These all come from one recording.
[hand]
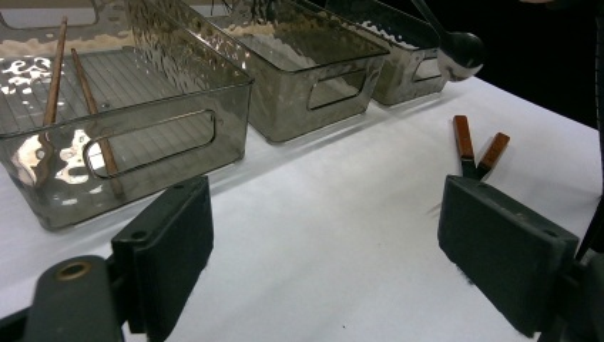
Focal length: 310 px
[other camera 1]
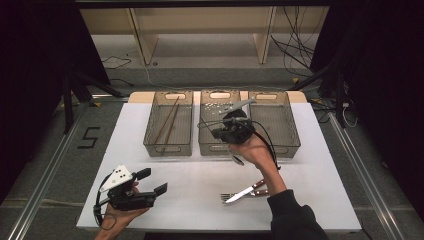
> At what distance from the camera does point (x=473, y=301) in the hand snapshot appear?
21.1 centimeters.
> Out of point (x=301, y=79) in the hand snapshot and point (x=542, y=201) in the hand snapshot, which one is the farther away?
Point (x=542, y=201) in the hand snapshot.
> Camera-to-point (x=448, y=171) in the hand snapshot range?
32.1 centimeters.
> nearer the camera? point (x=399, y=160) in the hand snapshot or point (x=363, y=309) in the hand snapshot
Point (x=363, y=309) in the hand snapshot.
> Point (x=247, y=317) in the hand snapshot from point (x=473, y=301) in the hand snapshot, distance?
15.4 centimeters.
